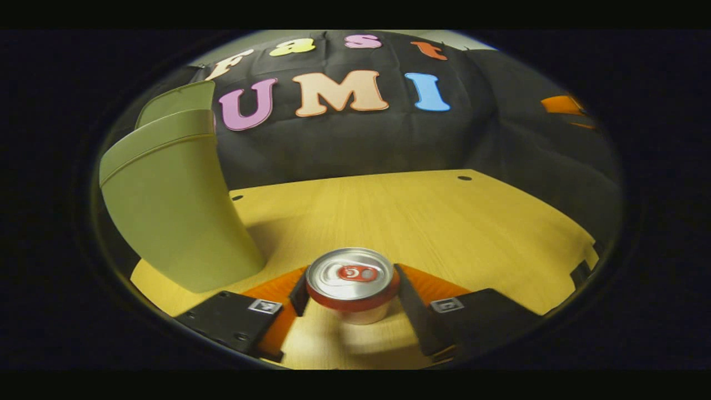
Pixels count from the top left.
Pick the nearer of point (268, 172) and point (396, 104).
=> point (396, 104)
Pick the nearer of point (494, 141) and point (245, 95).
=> point (245, 95)
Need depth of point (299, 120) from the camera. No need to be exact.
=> 596 mm
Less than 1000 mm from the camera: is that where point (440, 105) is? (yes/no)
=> yes
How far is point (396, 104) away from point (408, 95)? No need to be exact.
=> 72 mm
